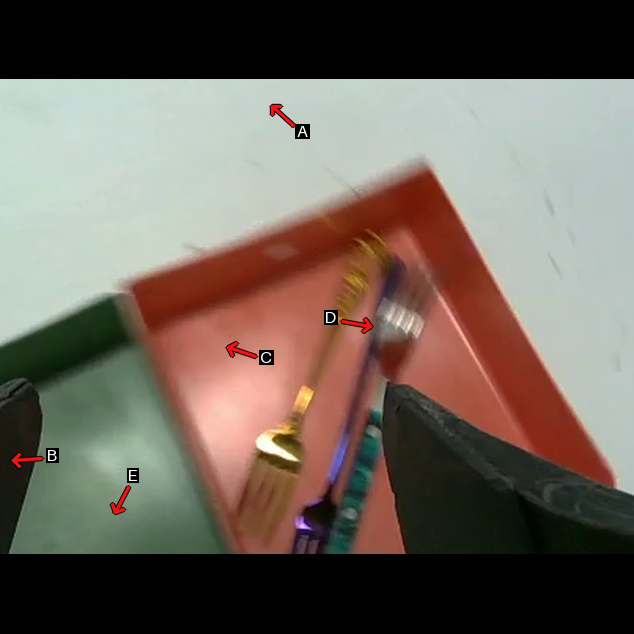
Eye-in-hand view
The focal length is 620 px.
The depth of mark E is 33 centimetres.
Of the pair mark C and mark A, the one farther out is mark A.
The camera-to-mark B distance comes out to 12 centimetres.
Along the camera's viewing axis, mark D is 38 centimetres out.
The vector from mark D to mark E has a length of 18 centimetres.
